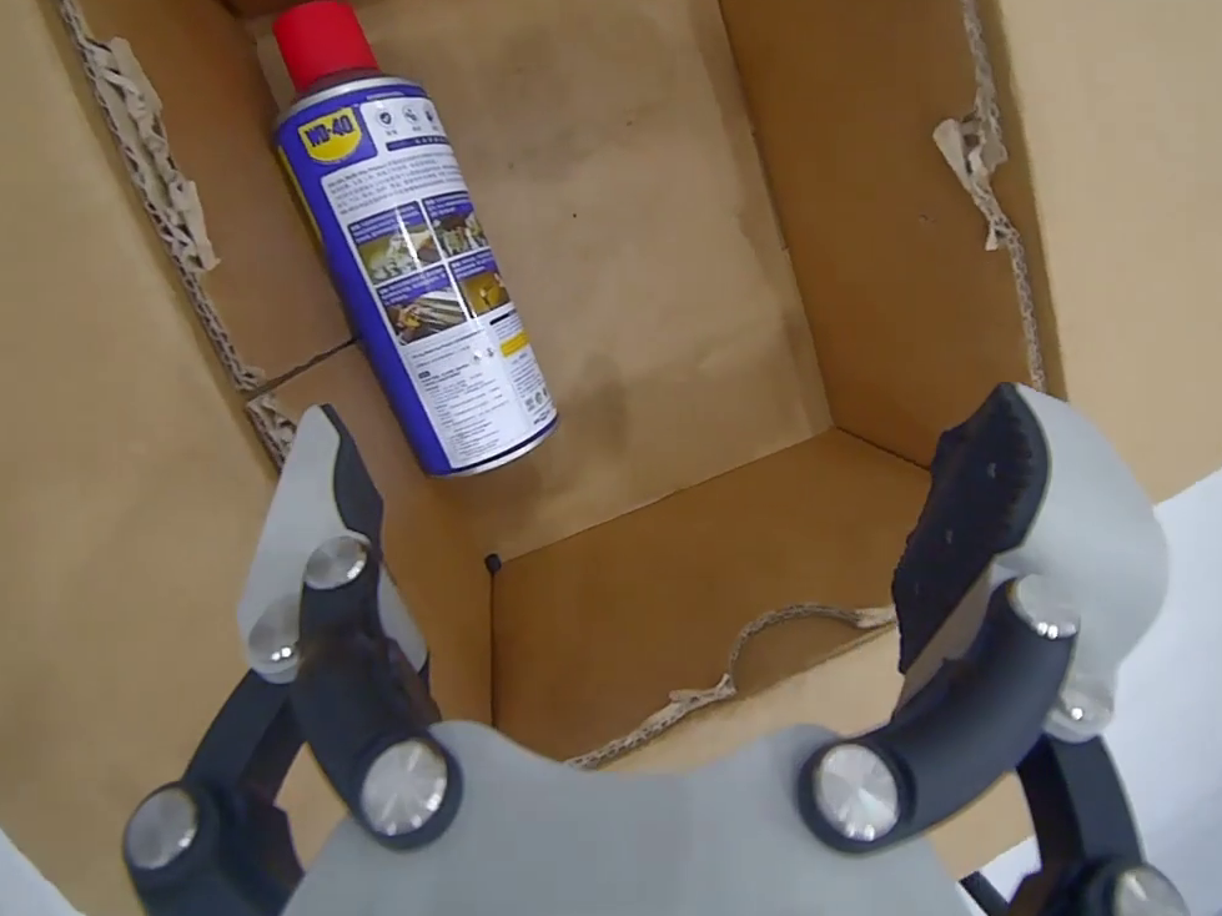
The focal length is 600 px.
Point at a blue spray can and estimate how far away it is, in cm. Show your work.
Position in the image: (412, 243)
Endpoints: (304, 4), (498, 467)
Span in pixels = sqrt((498 - 304)^2 + (467 - 4)^2) = 502 px
Real span: about 19.3 cm
Distance from the camera = focal length * real span / span in pixels = 600 * 19.3 / 502 = 23.1 cm
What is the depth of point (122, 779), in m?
0.151
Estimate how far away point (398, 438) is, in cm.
25.2
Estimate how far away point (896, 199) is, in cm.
23.6
